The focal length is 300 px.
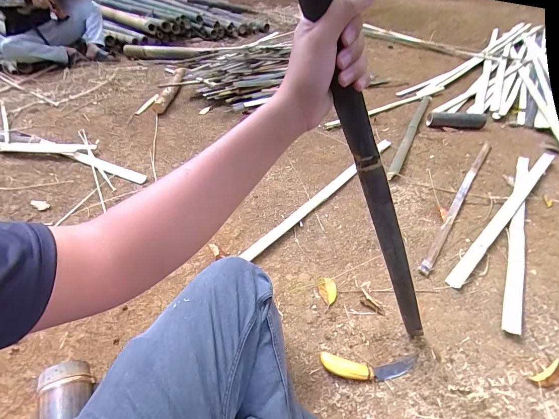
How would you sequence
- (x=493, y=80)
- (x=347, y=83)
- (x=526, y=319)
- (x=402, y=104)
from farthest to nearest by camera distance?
(x=493, y=80) > (x=402, y=104) > (x=526, y=319) > (x=347, y=83)

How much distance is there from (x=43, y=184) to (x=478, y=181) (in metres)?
1.674

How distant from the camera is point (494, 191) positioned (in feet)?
3.571

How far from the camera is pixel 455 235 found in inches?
36.18

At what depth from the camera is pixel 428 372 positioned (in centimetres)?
63.2

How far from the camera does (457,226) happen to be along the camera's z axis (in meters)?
0.948

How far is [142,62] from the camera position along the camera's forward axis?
208.2 cm

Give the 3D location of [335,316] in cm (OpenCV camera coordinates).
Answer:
(14.0, 26.5, 73.2)

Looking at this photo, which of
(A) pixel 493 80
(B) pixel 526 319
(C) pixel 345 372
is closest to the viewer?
(C) pixel 345 372

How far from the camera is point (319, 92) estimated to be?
1.001 feet

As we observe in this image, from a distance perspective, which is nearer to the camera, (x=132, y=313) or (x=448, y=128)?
(x=132, y=313)

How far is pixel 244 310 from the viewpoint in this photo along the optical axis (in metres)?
0.511

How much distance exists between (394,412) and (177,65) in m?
2.092

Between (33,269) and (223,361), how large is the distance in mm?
307

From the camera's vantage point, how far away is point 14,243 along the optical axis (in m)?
0.240

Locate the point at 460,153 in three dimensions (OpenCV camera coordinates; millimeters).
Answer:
(769, -236, 1270)

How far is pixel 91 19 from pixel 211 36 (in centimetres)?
85.8

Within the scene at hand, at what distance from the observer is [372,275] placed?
824 millimetres

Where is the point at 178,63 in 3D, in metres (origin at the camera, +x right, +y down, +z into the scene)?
(-0.653, -0.950, 1.951)

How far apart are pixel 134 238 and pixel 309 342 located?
20.41 inches

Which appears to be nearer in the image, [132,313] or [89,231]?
[89,231]

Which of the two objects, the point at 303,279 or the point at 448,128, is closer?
the point at 303,279

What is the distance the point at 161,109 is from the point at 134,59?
35.36 inches
